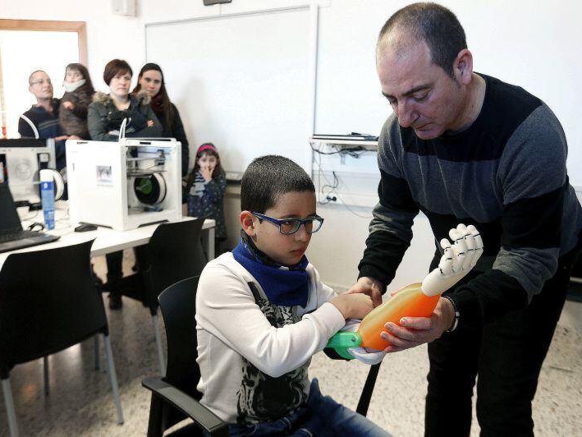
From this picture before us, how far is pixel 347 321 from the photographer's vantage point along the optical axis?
109 centimetres

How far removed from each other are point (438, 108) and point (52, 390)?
7.09 ft

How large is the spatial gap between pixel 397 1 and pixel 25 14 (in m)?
3.77

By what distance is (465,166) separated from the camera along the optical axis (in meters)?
1.14

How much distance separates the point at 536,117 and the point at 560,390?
6.05 feet

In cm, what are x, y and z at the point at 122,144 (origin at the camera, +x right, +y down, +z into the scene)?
(-82, -36, 228)

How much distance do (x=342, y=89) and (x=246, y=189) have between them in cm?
257

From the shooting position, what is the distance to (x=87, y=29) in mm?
4669

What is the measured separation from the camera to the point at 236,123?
13.4 feet

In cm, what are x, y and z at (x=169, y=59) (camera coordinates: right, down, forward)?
(-113, -148, 434)

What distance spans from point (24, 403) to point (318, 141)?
92.9 inches

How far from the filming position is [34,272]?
5.45ft

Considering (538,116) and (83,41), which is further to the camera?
(83,41)

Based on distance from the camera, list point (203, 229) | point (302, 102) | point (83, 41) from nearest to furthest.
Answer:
point (203, 229), point (302, 102), point (83, 41)

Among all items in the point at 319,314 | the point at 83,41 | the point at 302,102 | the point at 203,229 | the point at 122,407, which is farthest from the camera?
the point at 83,41

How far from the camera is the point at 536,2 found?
114 inches

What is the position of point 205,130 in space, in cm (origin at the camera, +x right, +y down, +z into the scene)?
(-78, -81, 427)

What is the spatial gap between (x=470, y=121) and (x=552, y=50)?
228 centimetres

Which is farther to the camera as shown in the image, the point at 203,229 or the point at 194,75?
the point at 194,75

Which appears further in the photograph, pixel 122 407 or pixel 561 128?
pixel 122 407

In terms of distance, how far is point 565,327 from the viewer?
10.1 feet

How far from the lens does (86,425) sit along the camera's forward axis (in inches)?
77.4

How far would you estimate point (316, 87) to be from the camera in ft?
11.9
